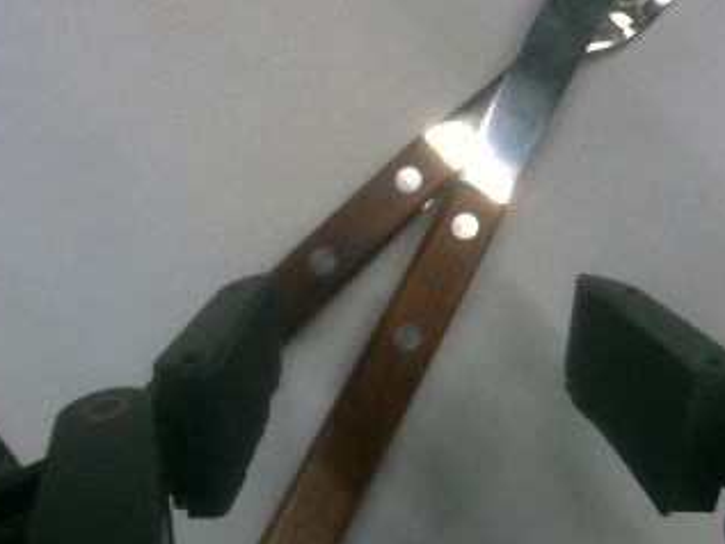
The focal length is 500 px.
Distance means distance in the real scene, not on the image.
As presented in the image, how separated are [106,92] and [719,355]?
14.1 centimetres

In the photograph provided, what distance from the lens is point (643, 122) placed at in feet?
0.398

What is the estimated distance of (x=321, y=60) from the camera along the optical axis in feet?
0.415

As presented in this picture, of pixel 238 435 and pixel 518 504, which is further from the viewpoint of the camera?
pixel 518 504

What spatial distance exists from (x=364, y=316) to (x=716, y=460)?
0.074m

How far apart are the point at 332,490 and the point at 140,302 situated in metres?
0.064

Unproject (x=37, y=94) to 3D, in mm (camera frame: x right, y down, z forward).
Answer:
(-83, -45, 129)

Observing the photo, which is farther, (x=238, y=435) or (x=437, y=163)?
(x=437, y=163)

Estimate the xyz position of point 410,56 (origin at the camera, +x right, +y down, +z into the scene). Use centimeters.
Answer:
(1.2, -5.5, 12.5)

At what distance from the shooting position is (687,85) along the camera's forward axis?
12.2 centimetres

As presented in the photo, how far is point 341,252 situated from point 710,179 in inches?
3.65

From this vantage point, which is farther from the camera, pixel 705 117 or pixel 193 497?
pixel 705 117

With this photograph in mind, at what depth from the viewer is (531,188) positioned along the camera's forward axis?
12.1cm

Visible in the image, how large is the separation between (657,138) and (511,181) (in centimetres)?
4.2

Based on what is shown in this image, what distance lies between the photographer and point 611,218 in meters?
0.120

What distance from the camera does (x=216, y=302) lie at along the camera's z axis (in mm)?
83

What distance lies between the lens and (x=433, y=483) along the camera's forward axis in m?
0.116

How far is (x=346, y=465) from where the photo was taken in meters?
0.107

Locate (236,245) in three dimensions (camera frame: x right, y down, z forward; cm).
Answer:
(-3.1, -0.6, 12.3)

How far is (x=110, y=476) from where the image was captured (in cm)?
5.1

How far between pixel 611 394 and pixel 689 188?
0.230 ft
